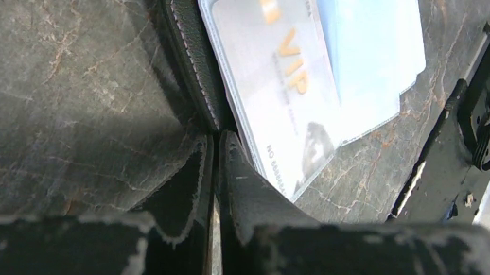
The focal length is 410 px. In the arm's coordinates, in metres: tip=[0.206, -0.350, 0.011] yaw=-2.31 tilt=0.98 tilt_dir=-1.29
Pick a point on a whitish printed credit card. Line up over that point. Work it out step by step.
Whitish printed credit card: at (277, 69)
Spot straight below the gripper: (206, 138)
Offset right in the picture ~ 0.026 m
Offset up in the picture ~ 0.025 m
Picture right, in the arm's axes = (cos(yaw), sin(yaw)) = (cos(-2.31), sin(-2.31)) = (-0.674, -0.739)
Picture up, in the arm's axes = (-sin(yaw), cos(yaw)) = (0.739, -0.674)
Move = offset right * picture right + offset up * picture up = 0.026 * (-0.674, -0.739) + 0.025 * (0.739, -0.674) = (0.001, -0.036) m
Target = tip + move = (0.206, -0.350) + (0.001, -0.036) = (0.207, -0.386) m
Distance to move = sqrt(0.001**2 + (-0.036)**2) = 0.036 m
Lined up before the move (within 0.02 m)? 0.036 >= 0.02, so no
